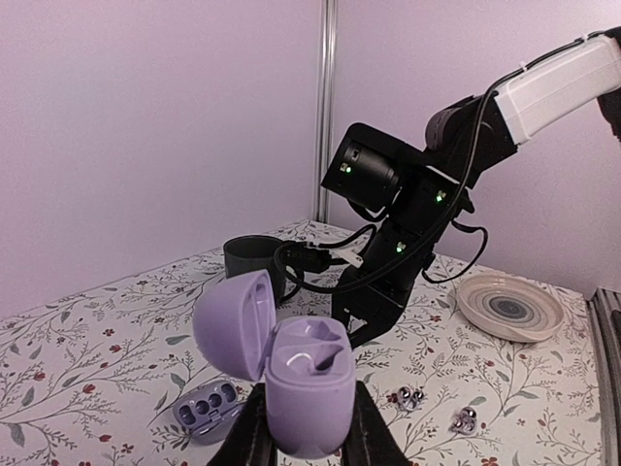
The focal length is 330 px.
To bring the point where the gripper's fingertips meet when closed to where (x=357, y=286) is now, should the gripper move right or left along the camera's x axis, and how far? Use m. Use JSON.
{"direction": "right", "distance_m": 0.043}

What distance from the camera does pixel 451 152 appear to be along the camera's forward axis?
25.0 cm

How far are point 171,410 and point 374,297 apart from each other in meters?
0.224

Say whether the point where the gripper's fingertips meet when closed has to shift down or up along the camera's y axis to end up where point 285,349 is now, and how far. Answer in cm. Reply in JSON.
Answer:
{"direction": "up", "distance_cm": 2.3}

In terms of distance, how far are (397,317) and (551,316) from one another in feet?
1.104

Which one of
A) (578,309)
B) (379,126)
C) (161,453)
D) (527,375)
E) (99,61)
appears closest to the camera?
(161,453)

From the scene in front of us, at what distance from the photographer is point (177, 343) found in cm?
37.2

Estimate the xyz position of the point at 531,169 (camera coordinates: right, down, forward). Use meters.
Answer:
(0.458, -0.121, 0.565)

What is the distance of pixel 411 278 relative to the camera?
0.955 ft

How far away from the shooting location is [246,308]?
7.2 cm

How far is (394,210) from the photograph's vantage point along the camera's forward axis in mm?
291

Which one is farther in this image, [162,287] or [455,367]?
[162,287]

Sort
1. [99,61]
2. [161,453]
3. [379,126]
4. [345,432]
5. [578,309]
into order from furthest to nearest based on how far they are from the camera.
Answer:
[379,126]
[578,309]
[99,61]
[161,453]
[345,432]

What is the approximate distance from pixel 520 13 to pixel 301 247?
66.2 centimetres

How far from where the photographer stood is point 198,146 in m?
0.584

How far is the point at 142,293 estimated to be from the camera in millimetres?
474

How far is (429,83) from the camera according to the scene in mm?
659

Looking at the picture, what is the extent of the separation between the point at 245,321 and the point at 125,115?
0.520 meters

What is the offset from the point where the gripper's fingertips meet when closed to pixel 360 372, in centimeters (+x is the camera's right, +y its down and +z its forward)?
(5.8, 10.9, 24.9)

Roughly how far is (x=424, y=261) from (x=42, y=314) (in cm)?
52.7

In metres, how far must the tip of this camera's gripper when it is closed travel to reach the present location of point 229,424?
0.207

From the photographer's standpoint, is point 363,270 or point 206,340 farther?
point 363,270

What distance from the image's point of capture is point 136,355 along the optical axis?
13.27 inches

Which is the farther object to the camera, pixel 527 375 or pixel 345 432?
pixel 527 375

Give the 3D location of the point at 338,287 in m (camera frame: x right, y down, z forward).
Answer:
(0.027, 0.052, 0.289)

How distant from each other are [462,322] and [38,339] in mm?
597

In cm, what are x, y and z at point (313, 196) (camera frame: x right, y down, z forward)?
(1.6, -8.7, 90.3)
